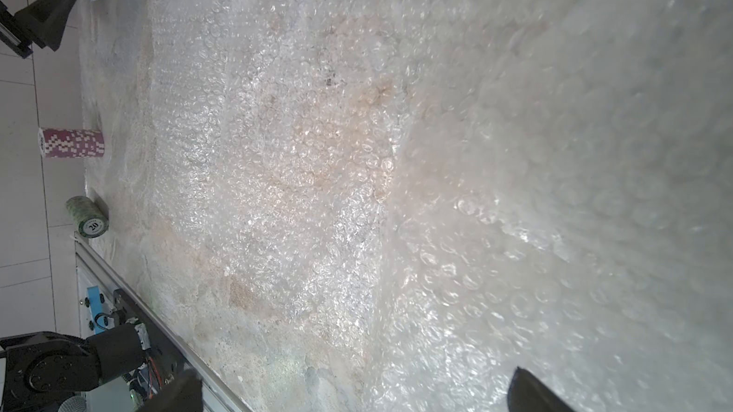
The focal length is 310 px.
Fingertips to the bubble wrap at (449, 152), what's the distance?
5.0 inches away.
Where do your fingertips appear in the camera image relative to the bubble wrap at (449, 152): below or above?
In the camera image, the fingertips are below the bubble wrap at (449, 152).
